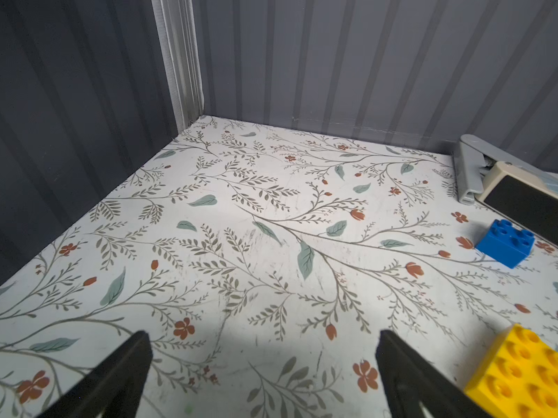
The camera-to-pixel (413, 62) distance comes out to 353 millimeters.
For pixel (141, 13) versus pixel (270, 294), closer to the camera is pixel (270, 294).
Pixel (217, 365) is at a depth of 153 millimeters.
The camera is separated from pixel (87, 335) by 156 millimeters.
